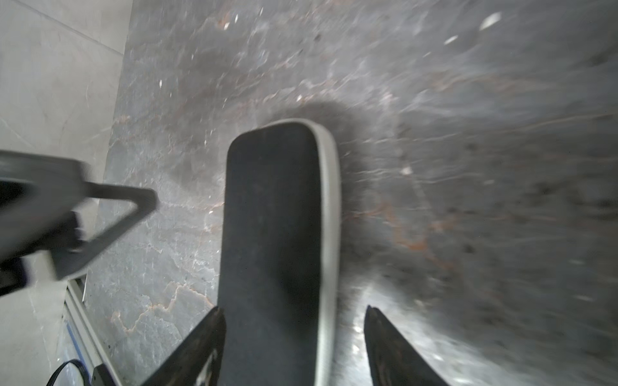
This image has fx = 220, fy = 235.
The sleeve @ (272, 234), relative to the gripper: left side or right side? left
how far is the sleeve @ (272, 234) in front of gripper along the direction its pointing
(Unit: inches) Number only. 1.7
